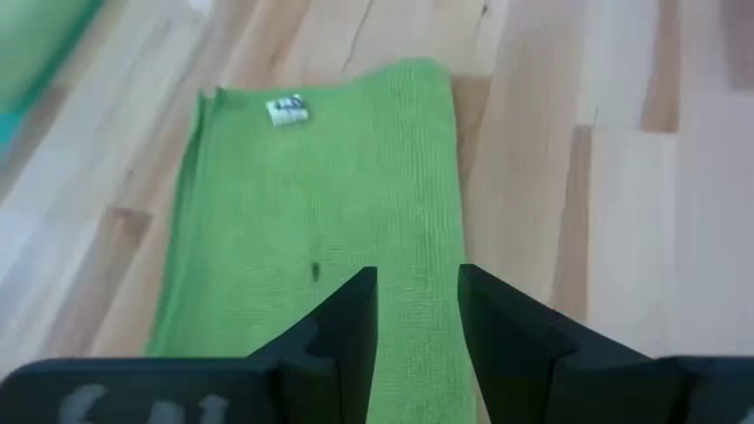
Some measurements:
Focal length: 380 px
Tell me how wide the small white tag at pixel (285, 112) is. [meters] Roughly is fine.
0.02 meters
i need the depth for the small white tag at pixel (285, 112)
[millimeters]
214 millimeters
